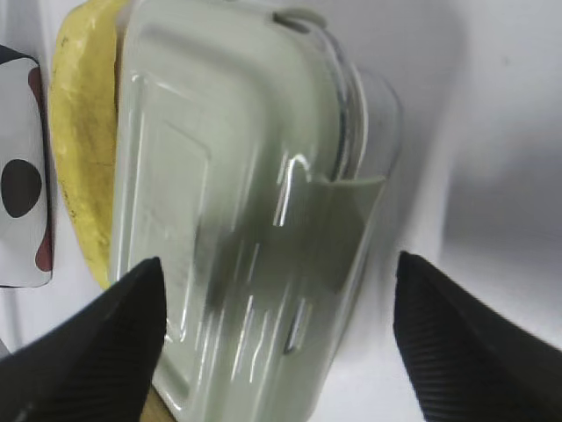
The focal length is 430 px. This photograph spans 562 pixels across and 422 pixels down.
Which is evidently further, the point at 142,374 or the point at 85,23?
the point at 85,23

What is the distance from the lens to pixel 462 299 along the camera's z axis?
92mm

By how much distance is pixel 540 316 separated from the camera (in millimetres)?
127

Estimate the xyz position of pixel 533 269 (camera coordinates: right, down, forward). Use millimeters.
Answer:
(73, 22, 127)

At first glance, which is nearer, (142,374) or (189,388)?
(142,374)

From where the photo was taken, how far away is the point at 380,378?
0.561 feet

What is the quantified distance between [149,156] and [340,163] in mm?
76

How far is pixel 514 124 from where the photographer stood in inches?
4.98

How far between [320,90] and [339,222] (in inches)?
1.40

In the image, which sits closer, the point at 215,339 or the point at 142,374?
the point at 142,374

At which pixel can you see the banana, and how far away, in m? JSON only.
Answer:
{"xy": [83, 132], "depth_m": 0.275}

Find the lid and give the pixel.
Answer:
(229, 158)

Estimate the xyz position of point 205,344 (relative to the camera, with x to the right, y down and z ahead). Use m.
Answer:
(-0.024, 0.047, 0.137)

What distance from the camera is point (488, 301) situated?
0.138 metres

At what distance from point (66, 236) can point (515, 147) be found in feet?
1.326

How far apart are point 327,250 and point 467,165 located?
0.055 meters

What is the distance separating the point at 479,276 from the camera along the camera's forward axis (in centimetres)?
13.8

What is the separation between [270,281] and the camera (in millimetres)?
121

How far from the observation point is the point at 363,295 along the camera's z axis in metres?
0.173
